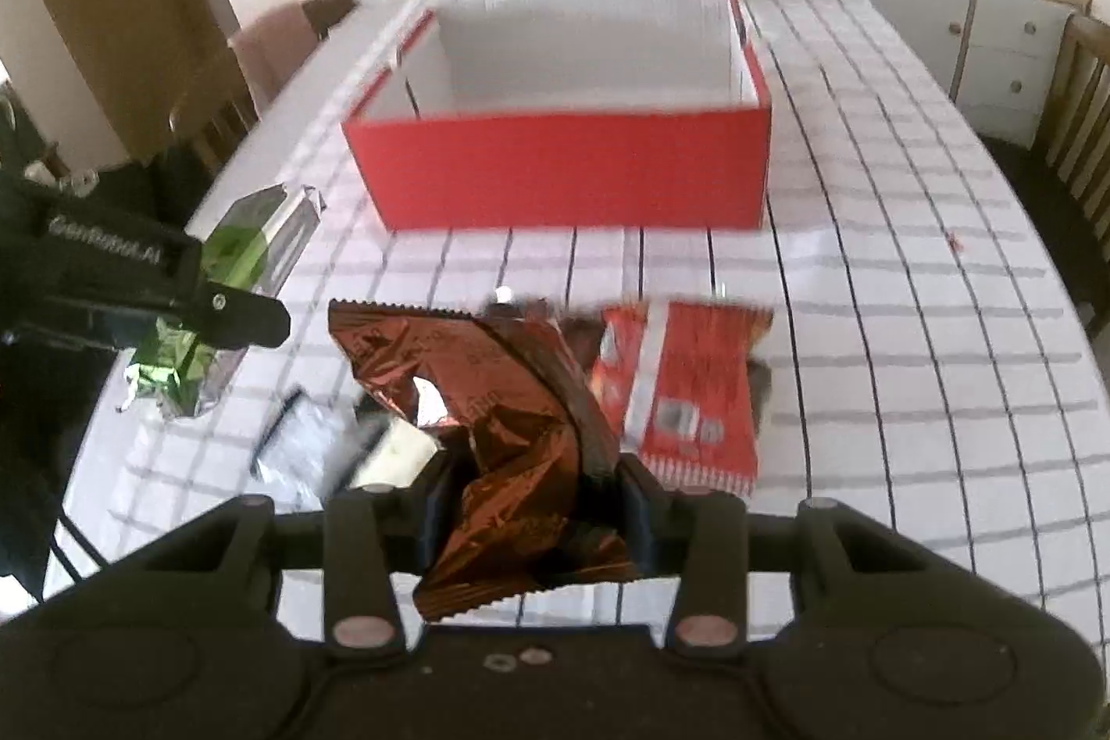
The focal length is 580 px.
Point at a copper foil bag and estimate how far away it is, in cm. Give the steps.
Location: (508, 377)
Edge pixels: (450, 312), (538, 590)
Apparent size = √((538 - 450)² + (590 - 312)²) = 292 px
True size ≈ 6.3 cm
Distance from the camera = focal length · true size / apparent size = 580 · 6.3 / 292 = 12.5 cm
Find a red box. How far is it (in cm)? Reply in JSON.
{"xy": [604, 137], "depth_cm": 32.7}
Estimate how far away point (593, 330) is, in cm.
30.2
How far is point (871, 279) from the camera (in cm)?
33.5
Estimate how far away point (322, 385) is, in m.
0.358
